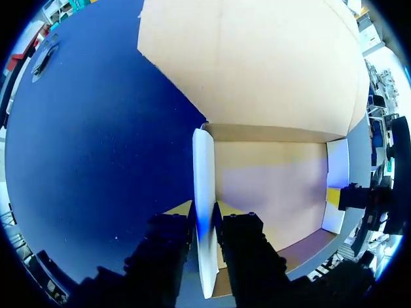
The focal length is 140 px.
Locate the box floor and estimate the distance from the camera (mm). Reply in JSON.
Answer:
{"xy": [270, 187], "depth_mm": 120}

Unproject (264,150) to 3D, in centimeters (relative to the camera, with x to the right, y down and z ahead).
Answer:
(5.5, -0.4, 12.1)

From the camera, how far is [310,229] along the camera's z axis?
13.0cm

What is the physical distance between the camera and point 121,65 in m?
0.103

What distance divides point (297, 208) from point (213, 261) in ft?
0.358

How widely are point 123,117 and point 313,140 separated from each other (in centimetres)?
21.1

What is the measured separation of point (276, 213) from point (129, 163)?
0.486ft

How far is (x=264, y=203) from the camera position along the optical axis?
117mm

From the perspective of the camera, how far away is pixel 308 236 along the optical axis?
12.9 centimetres

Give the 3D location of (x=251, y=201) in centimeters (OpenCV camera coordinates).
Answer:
(4.2, 4.3, 11.5)

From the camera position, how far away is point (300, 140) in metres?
0.129

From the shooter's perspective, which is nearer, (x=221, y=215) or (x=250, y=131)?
(x=221, y=215)

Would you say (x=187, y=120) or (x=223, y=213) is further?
(x=187, y=120)

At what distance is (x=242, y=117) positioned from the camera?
11.4cm

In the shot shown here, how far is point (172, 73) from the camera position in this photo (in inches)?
4.41

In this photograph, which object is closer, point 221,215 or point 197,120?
point 221,215

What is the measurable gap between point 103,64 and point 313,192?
297 mm

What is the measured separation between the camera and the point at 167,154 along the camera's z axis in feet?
0.354
